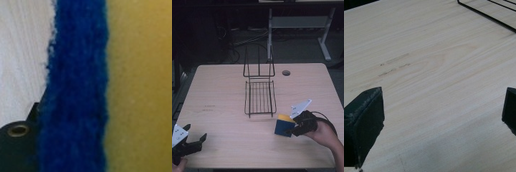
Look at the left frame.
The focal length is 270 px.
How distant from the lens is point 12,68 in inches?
7.34

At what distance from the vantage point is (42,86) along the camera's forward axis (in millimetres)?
182

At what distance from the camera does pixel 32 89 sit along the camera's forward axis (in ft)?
0.595

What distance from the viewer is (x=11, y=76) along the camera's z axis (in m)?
0.185

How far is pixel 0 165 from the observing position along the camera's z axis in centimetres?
6.5

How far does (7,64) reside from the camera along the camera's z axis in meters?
0.188
